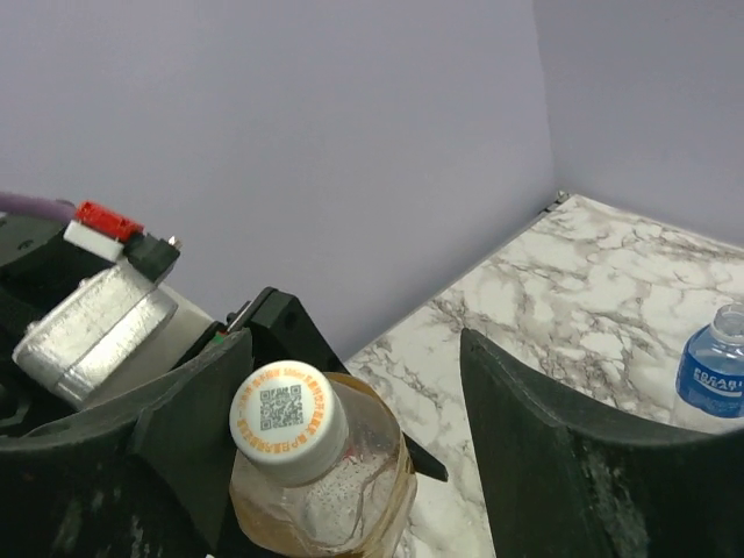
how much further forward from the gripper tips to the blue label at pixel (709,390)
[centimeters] 10.5 cm
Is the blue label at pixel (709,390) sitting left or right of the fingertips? Right
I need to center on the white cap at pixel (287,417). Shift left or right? Left
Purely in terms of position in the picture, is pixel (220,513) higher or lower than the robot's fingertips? Lower
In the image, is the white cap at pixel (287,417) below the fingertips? Yes
